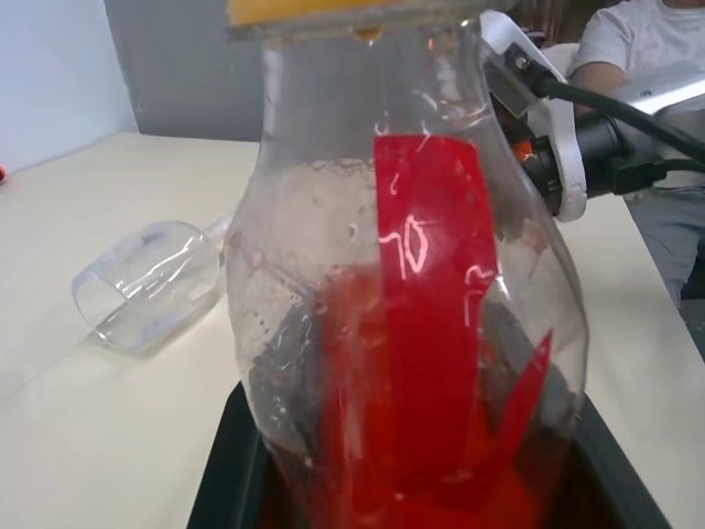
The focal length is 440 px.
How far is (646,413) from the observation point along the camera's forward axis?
22.2 cm

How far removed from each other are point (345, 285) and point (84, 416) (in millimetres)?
240

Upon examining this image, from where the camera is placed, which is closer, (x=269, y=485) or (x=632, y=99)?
(x=269, y=485)

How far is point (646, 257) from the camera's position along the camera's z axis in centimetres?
34.4

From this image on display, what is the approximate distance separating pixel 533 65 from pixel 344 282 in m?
0.194

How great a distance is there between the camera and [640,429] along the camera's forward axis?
214 mm

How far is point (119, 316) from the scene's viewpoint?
0.306 m

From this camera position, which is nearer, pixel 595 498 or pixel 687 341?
pixel 595 498

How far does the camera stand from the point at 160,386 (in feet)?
0.837

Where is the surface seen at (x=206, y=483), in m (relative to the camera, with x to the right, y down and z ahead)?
(-0.020, 0.031, 0.061)

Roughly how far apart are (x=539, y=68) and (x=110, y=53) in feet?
2.769

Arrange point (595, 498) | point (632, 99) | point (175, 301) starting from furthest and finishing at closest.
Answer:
point (175, 301) > point (632, 99) > point (595, 498)

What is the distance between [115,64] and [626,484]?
0.972 meters

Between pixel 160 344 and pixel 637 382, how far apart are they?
0.286 metres

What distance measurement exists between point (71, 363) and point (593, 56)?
1083 mm

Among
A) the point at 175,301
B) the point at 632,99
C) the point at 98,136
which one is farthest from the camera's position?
the point at 98,136

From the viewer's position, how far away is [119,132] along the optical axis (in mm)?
819

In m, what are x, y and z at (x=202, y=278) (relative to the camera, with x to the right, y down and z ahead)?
(-0.113, 0.010, 0.327)

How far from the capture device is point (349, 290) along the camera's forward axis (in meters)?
0.067

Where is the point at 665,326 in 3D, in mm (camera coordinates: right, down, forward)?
(198, 39, 272)

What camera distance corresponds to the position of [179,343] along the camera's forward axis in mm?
285

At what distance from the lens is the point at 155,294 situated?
0.313 meters

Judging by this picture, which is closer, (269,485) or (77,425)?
(269,485)
